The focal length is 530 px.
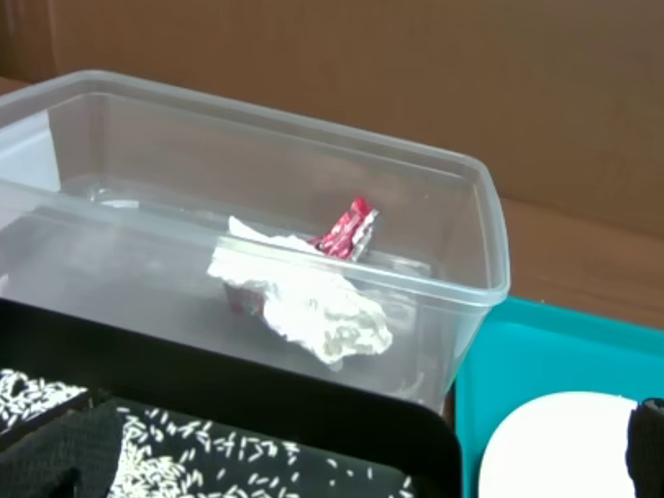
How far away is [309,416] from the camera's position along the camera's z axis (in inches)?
10.87

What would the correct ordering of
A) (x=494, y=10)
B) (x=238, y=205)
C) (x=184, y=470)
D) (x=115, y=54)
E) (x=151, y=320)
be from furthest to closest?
(x=115, y=54) > (x=494, y=10) > (x=238, y=205) > (x=151, y=320) > (x=184, y=470)

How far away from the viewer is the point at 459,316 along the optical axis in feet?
0.834

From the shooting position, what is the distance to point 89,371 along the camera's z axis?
0.950 feet

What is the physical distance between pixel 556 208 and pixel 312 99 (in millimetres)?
312

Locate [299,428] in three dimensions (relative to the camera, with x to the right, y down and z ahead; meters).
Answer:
(-0.016, 0.093, 0.280)

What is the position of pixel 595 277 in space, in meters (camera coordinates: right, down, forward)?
(0.252, 0.027, 0.488)

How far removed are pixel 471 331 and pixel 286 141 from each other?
215 millimetres

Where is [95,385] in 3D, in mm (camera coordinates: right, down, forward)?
(-123, 72, 293)

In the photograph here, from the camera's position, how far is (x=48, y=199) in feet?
0.855

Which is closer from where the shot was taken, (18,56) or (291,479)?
(291,479)

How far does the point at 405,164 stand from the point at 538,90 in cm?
24.2

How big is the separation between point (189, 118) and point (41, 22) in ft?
1.271

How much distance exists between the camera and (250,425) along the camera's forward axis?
0.936 feet

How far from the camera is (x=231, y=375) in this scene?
0.899ft

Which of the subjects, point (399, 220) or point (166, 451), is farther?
point (399, 220)

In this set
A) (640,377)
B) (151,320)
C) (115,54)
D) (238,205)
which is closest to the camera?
(151,320)

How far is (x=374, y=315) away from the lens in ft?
0.886

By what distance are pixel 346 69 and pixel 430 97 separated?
0.097 meters

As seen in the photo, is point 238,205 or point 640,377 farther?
point 238,205

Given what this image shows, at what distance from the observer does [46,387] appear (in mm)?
291

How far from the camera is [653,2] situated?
471mm

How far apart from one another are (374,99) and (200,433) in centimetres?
42.2
